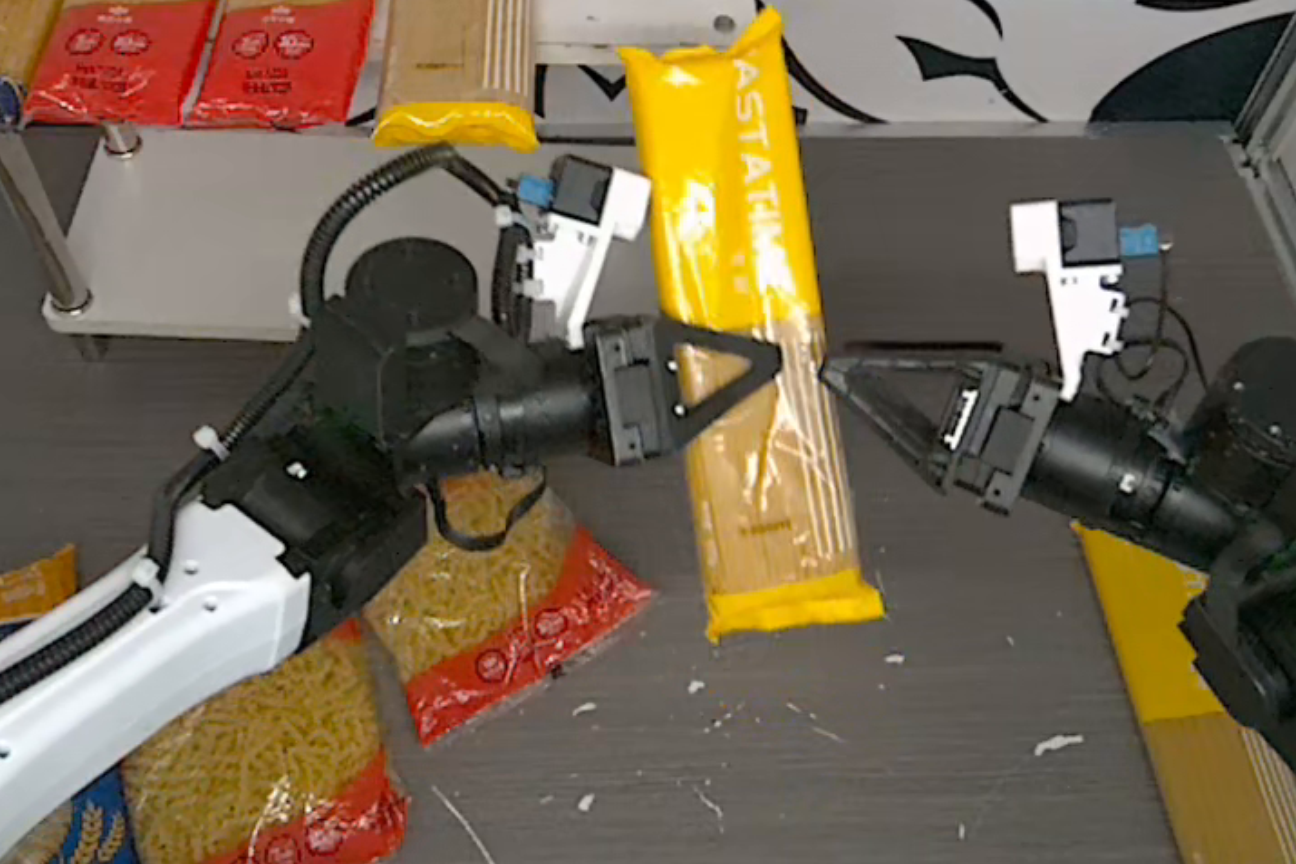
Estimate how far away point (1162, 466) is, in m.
0.609
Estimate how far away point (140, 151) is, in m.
1.142
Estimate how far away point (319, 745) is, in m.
0.849
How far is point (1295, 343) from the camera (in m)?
0.559
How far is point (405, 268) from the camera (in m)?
0.590
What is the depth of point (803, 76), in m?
1.249
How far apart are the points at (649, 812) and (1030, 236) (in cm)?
45.5
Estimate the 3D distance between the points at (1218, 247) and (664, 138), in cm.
75.4
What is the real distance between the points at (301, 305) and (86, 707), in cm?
17.6
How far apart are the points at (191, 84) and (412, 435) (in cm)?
28.3
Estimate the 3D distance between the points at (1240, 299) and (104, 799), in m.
0.950
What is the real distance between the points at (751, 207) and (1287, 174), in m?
0.842
